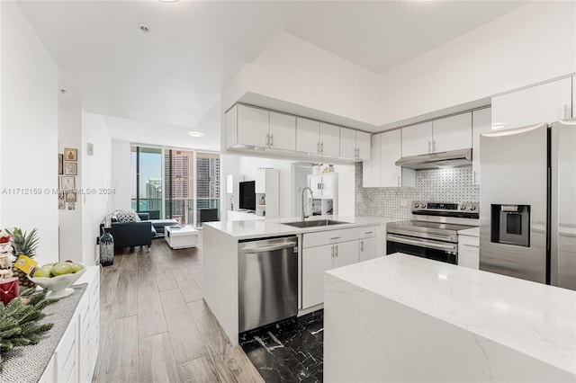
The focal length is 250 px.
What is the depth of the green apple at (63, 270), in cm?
125.9
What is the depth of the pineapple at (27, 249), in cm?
134.7
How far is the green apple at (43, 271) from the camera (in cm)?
123.5
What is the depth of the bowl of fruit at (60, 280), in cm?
124.8
